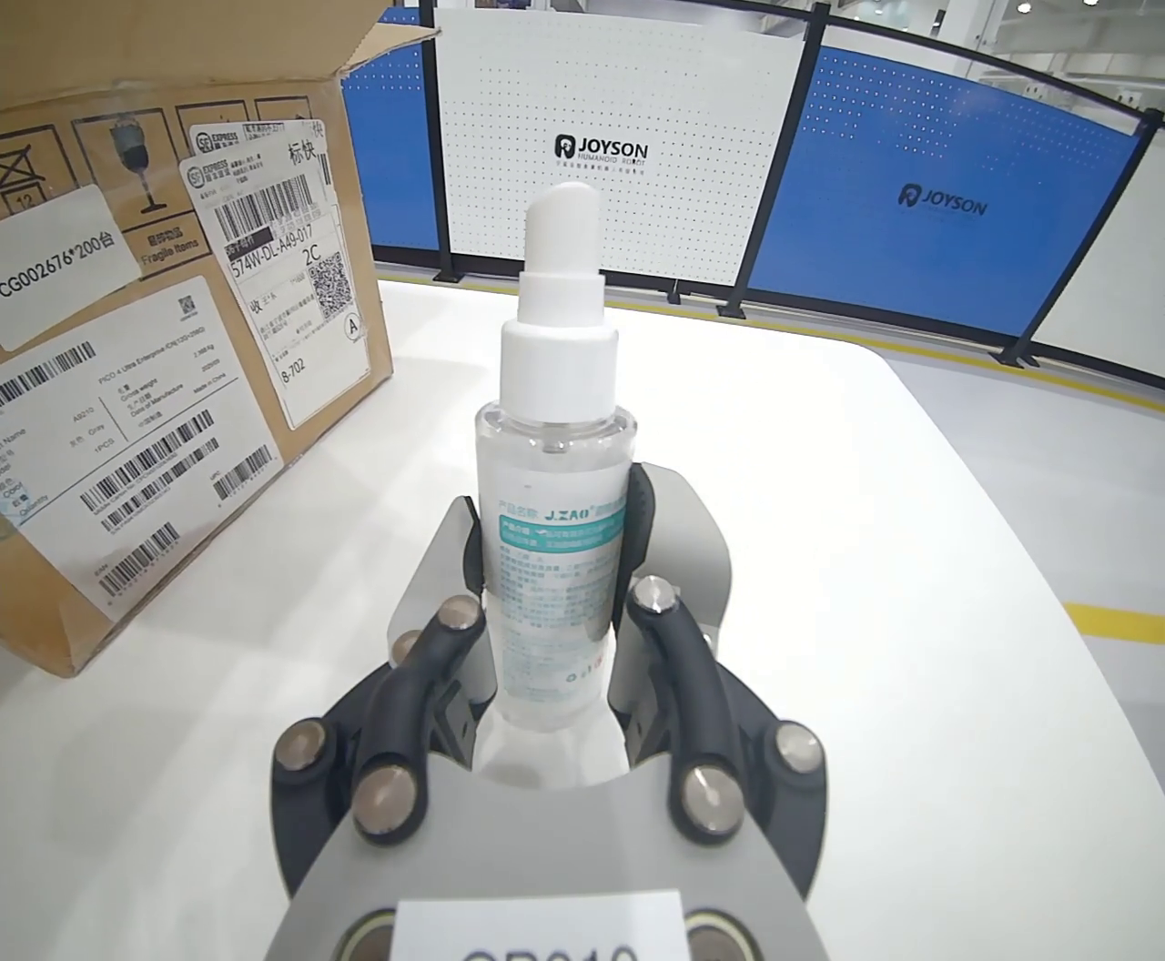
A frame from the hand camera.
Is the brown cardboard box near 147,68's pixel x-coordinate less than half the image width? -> yes
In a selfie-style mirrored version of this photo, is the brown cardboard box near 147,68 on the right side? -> yes
